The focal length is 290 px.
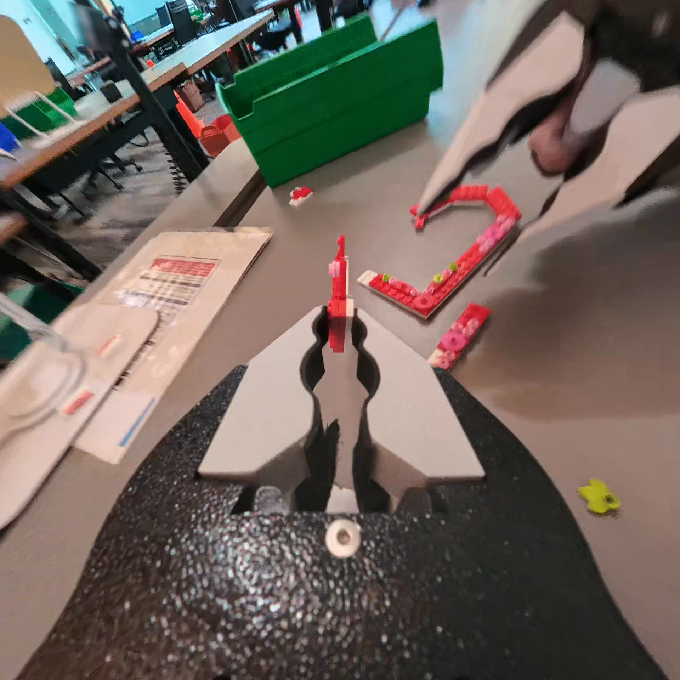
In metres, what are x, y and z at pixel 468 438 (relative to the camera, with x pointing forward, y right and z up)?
(0.072, 0.032, -0.025)

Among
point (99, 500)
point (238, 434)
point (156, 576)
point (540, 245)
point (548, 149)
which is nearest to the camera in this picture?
point (156, 576)

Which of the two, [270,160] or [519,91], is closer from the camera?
[519,91]

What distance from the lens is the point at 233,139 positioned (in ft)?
8.244

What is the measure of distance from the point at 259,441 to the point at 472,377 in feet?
0.556

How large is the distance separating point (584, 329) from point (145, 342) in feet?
1.279

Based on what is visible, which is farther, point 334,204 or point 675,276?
point 334,204

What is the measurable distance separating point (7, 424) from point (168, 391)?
16.7 cm

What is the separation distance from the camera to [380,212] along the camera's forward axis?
0.331 m

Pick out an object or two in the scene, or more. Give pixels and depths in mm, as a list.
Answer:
- green bin (331, 106): 376 mm
- red lego strip (338, 279): 132 mm

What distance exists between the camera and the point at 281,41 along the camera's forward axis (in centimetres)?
344.9

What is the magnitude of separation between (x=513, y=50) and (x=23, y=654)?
42.9 centimetres

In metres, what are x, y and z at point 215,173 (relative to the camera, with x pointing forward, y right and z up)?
(0.530, -0.231, 0.309)

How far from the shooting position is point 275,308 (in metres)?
0.286

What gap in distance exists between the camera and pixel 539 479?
6.3cm

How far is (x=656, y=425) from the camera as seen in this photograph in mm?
157

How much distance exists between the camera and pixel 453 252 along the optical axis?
0.266 m

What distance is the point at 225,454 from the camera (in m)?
0.067
